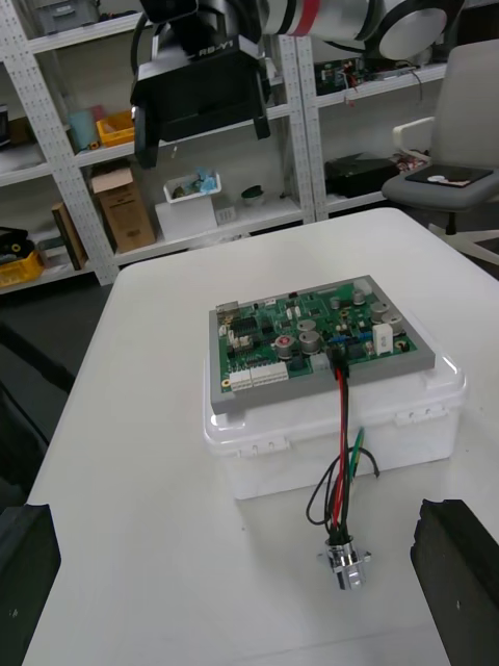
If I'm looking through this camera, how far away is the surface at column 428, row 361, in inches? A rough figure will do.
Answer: Roughly 14 inches.
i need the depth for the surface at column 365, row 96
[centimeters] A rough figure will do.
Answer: Roughly 261 centimeters.
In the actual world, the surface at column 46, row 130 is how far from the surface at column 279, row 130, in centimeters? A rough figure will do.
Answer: Roughly 136 centimeters.
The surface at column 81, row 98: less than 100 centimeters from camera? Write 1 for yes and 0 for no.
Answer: 0
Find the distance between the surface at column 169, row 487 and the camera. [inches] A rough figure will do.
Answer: Roughly 19 inches.
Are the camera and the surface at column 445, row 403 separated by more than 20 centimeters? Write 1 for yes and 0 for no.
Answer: 1
